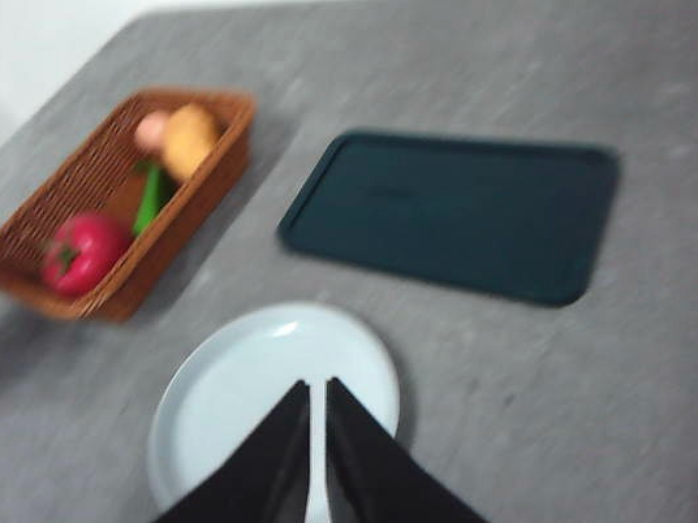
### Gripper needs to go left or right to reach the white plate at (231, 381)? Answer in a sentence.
For alignment with the white plate, the direction of travel is left.

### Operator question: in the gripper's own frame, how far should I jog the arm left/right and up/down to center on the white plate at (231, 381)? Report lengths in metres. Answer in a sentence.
In the tool frame, pointing the fingers straight at the white plate at (231, 381) calls for a shift of 0.066 metres left and 0.184 metres down.

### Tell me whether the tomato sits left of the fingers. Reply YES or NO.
YES

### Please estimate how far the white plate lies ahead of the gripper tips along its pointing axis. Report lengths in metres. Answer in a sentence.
Depth-wise, along the approach, the white plate lies in front of the fingers by 0.287 metres.

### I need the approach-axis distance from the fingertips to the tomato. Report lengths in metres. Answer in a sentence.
The fingertips would draw even with the tomato after a forward move of 0.385 metres.

